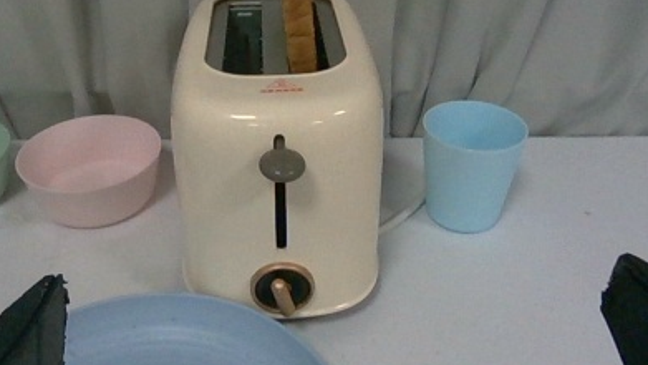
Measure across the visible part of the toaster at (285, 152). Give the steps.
Real size ≈ 12.2 cm
Edges: (174, 152), (382, 152)
Size in pixels = 382 - 174 = 208 px
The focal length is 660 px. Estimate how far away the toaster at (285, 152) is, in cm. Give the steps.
Depth = focal length · real size / size in pixels = 660 · 12.2 / 208 = 38.7 cm
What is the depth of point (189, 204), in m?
0.401
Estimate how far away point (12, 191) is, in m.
0.575
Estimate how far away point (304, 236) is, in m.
0.393
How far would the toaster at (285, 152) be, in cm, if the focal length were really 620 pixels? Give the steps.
Depth = focal length · real size / size in pixels = 620 · 12.2 / 208 = 36.4 cm
